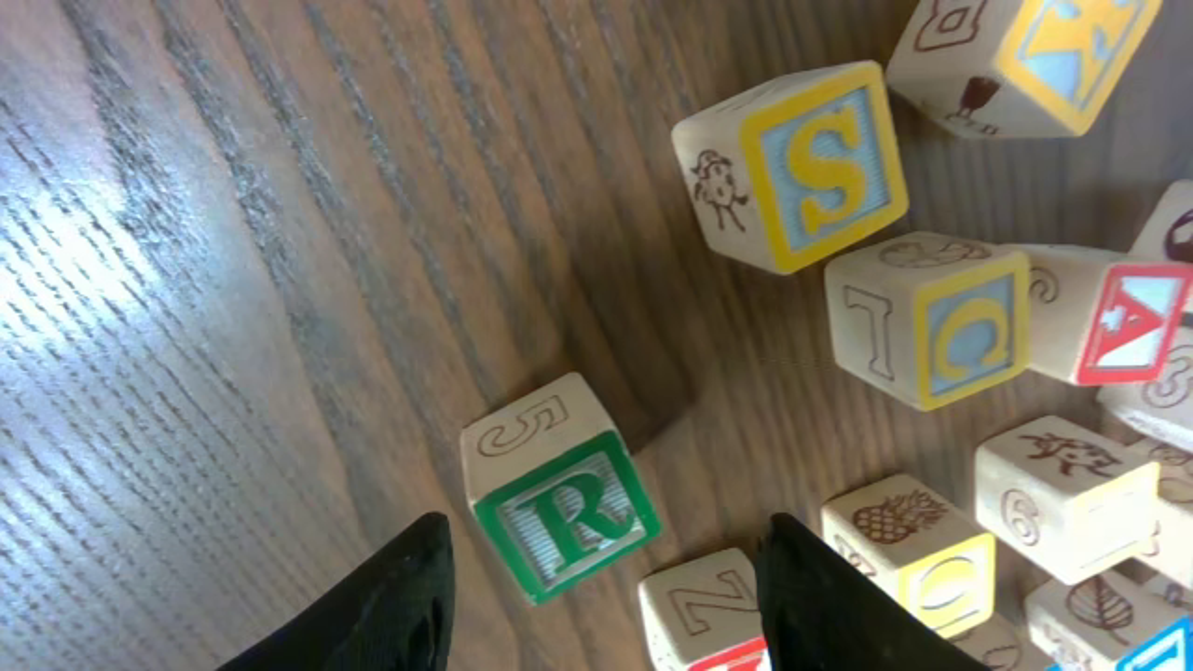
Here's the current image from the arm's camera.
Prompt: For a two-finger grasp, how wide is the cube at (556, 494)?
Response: roughly 3.0 cm

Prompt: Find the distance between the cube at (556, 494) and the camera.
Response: roughly 11.2 cm

